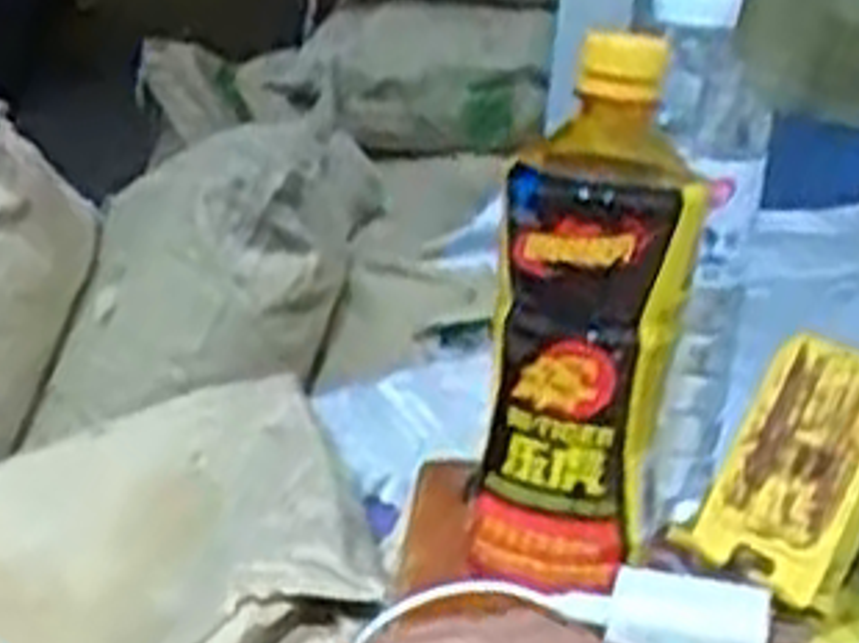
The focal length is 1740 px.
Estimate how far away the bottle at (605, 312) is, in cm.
61.1
